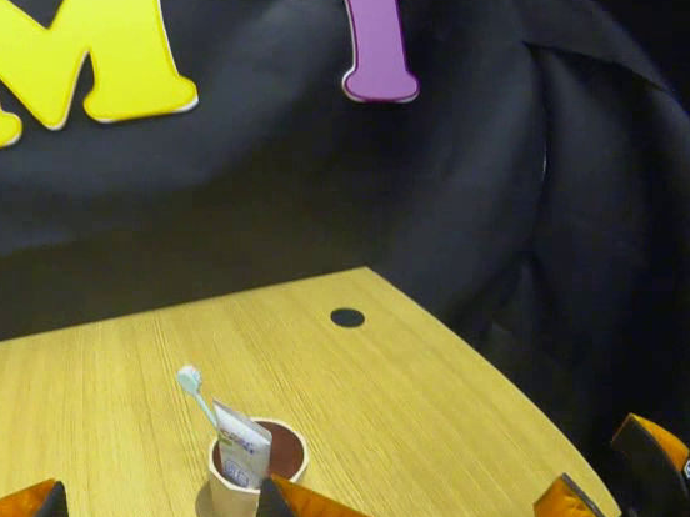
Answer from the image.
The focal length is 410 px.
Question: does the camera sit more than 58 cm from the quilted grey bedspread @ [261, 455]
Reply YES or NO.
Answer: This photo doesn't show any quilted grey bedspread.

Question: What depth would a depth sensor at the camera report for the surface at [1, 411] in cm? Roughly is fine.
Answer: I'd estimate 26 cm.

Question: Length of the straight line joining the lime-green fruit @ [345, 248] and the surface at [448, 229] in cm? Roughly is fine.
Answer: This image doesn't seem to have a lime-green fruit in it.

